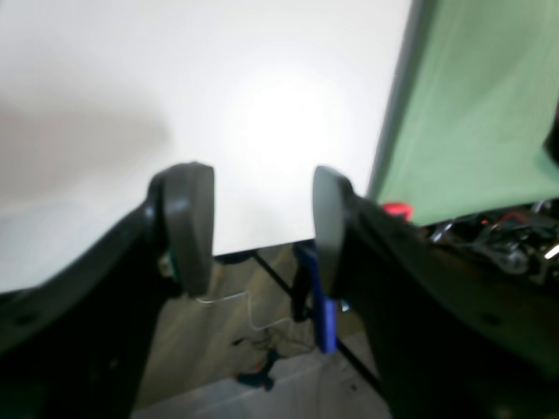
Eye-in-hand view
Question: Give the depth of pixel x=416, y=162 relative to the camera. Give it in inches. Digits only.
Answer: 9.0

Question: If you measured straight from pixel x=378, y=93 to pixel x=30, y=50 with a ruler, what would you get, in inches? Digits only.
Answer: 6.8

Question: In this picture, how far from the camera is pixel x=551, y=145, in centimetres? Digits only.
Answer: 32.7

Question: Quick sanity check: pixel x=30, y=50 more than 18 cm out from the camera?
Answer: No

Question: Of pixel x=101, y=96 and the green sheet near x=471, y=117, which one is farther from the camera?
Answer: green sheet near x=471, y=117

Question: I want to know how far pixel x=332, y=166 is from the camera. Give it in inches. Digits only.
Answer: 7.8

